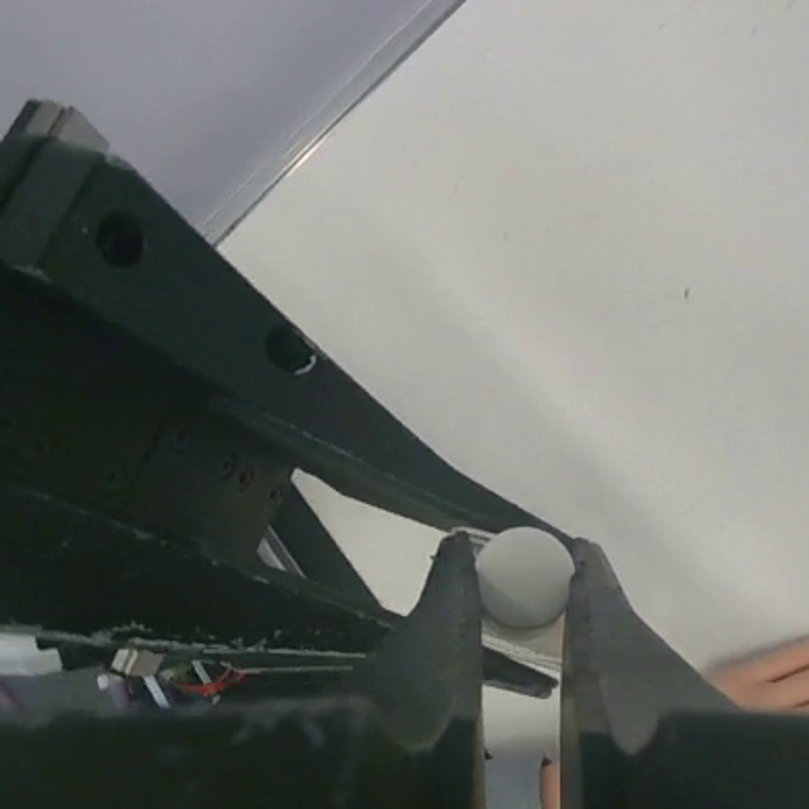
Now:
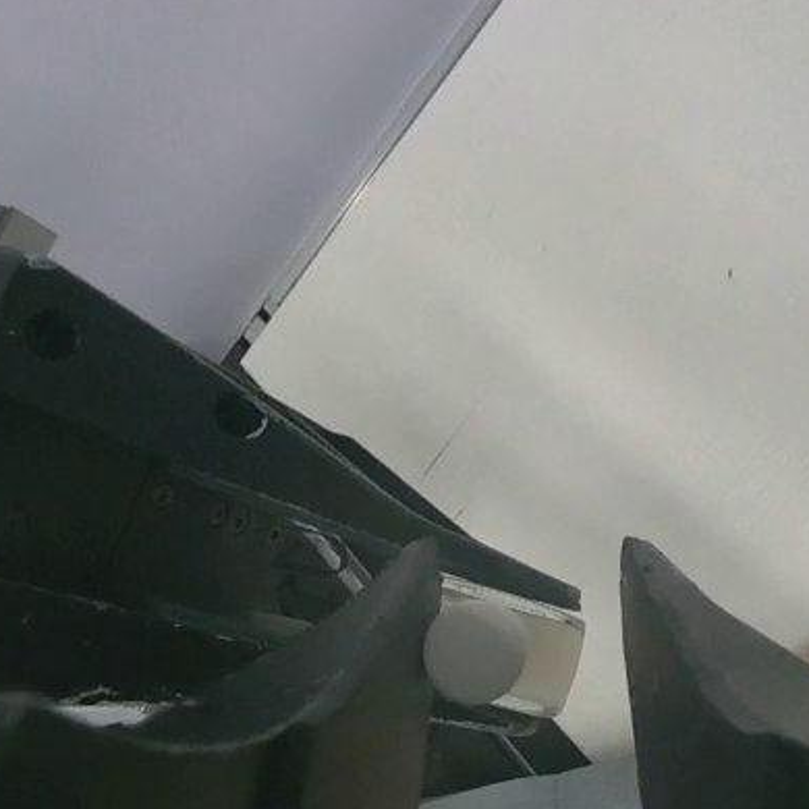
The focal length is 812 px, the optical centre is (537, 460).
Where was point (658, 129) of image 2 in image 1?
[634, 137]
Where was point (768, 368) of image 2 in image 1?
[711, 391]
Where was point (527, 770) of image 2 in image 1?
hidden
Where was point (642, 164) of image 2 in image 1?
[614, 169]
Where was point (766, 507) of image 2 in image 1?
[692, 525]
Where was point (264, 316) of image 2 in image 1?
hidden
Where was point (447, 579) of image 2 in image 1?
moved
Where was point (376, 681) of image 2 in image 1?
on the gripper
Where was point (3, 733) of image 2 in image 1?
on the gripper
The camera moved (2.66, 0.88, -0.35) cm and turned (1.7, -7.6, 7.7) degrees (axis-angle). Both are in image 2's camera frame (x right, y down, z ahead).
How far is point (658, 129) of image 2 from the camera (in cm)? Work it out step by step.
Match in image 1: (634, 137)
Lens distortion: small
With the camera's turn undone = (634, 137) rotated by (-1.7, 7.6, -7.7) degrees = (700, 141)
Shift in x = 700 − 658 = 42 px
Pixels from centre = 700 − 537 = 163 px
Depth = (focal length × move right − pixels from centre × move ahead) / shift = (812 × 2.66 − 163 × (-0.35)) / 42 = (2159.92 − (-57.05)) / 42 = 2216.97 / 42 = 52.8 cm
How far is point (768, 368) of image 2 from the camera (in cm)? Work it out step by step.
Match in image 1: (711, 391)
Lens distortion: small
With the camera's turn undone = (711, 391) rotated by (-1.7, 7.6, -7.7) degrees = (817, 382)
Shift in x = 817 − 768 = 49 px
Pixels from centre = 817 − 537 = 280 px
Depth = (focal length × move right − pixels from centre × move ahead) / shift = (812 × 2.66 − 280 × (-0.35)) / 49 = (2159.92 − (-98)) / 49 = 2257.92 / 49 = 46.1 cm
